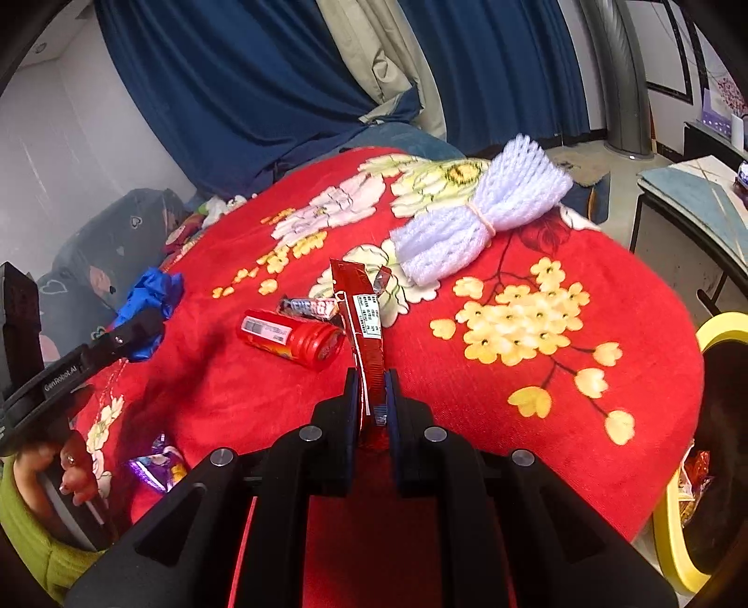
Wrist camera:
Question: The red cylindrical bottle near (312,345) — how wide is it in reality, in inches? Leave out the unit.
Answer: 1.1

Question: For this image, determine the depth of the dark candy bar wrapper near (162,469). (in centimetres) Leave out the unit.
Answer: 14.0

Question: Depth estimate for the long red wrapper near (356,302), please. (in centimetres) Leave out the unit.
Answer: 14.1

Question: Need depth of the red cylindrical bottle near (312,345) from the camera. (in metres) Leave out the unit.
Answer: 0.174

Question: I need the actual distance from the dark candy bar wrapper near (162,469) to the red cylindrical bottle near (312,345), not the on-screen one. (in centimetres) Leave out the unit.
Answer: 15.2

